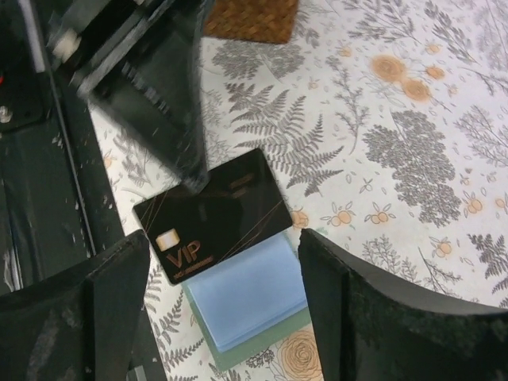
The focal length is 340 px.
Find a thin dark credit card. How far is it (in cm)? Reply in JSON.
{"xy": [202, 226], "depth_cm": 20.1}
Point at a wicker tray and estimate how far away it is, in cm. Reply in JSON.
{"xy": [251, 20], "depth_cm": 37.8}
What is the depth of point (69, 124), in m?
0.36
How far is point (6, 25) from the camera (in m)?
0.35
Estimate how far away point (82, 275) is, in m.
0.09
